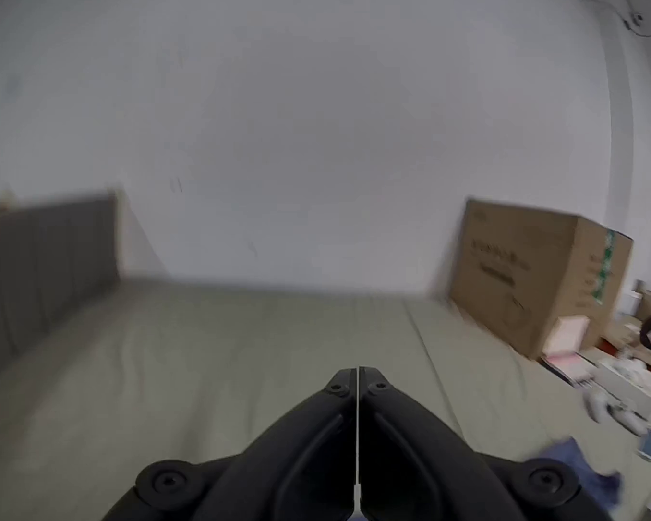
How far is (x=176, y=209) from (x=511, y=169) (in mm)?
1552

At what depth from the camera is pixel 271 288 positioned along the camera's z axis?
1.05 metres

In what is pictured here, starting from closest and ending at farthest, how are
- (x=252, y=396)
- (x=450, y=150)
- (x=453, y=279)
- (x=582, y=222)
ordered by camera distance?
(x=252, y=396) → (x=582, y=222) → (x=450, y=150) → (x=453, y=279)

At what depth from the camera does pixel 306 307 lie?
0.92m

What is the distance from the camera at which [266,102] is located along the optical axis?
924 millimetres

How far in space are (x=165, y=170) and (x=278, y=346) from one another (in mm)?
818

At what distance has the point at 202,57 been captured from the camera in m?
0.83

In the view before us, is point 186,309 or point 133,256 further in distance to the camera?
point 133,256

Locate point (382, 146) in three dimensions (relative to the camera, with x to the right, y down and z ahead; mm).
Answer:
(224, -461, 1023)

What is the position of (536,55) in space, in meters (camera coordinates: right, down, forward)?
(1.161, -1.186, 0.929)

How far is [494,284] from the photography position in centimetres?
92.6

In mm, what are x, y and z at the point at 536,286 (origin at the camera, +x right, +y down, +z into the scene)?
(689, 90, 714)

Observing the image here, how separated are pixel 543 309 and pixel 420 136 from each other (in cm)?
82.7

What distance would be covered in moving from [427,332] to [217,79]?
1.21 metres

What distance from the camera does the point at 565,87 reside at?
38.85 inches

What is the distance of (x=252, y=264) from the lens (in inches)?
42.68

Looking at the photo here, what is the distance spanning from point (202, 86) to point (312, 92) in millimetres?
439

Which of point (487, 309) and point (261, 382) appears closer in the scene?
point (261, 382)

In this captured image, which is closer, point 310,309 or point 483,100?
point 310,309

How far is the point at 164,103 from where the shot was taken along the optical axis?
2.832 ft

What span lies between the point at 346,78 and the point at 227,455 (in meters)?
1.20

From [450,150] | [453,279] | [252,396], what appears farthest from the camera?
[453,279]

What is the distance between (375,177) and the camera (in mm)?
1055
